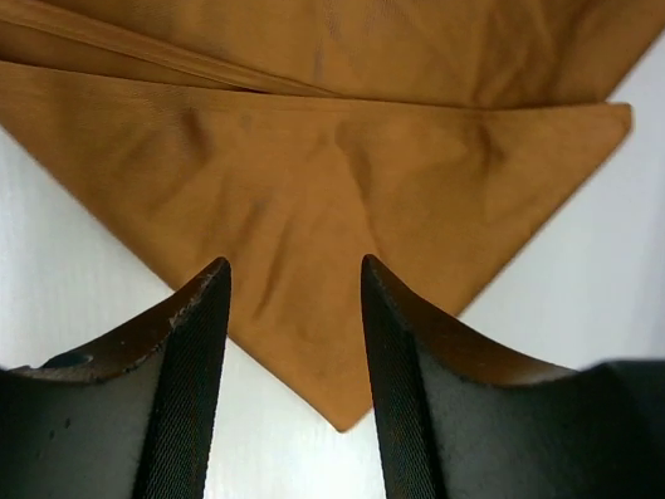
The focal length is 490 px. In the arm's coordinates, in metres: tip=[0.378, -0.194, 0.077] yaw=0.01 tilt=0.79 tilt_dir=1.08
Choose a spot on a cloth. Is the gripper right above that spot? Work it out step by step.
Cloth: pixel (291, 88)
Spot straight below the gripper: (222, 220)
Gap right in the image ≈ 0.033 m
Gap up in the image ≈ 0.055 m
Image right, in the arm's axes = (cos(yaw), sin(yaw)) = (cos(0.01), sin(0.01)) = (1.000, 0.010)
Image up, in the arm's axes = (-sin(yaw), cos(yaw)) = (-0.010, 1.000)
Move = gap right * image right + gap up * image up = 0.033 * (1.000, 0.010) + 0.055 * (-0.010, 1.000) = (0.032, 0.055) m
Goal = tip + move = (0.378, -0.194) + (0.032, 0.055) = (0.410, -0.139) m
Distance to move = sqrt(0.032^2 + 0.055^2) = 0.064 m
Lined up (within 0.02 m)? 0.064 >= 0.02, so no
